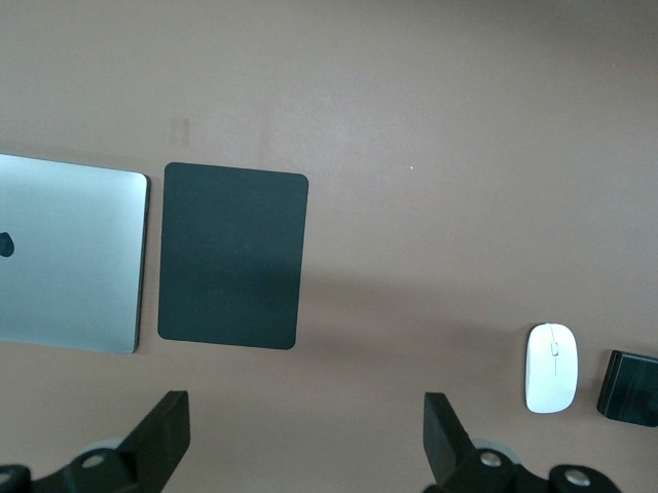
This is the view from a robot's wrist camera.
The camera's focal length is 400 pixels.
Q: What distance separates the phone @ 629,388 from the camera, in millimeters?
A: I'd say 482 millimeters.
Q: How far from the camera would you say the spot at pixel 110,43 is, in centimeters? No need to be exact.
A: I'd say 43 centimeters.
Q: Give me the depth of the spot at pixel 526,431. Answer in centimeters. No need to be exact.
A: It's about 50 centimeters away.
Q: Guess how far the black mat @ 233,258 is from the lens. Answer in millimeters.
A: Estimated at 459 millimeters.
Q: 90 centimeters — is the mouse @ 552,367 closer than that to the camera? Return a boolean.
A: True
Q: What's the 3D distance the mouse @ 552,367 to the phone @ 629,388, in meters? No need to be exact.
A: About 0.11 meters, straight-line.
